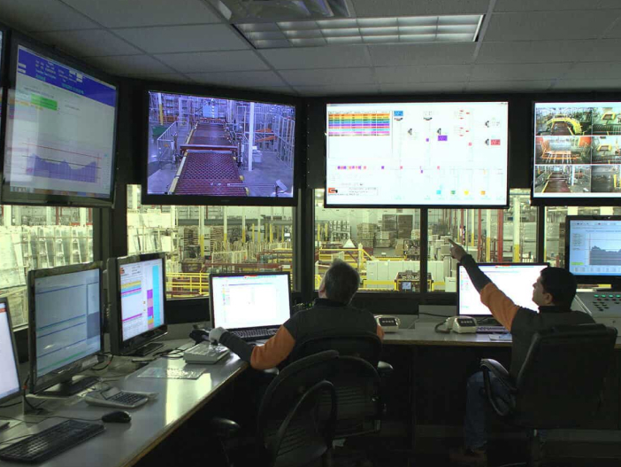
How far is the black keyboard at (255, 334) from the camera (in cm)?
393.9
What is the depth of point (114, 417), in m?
2.252
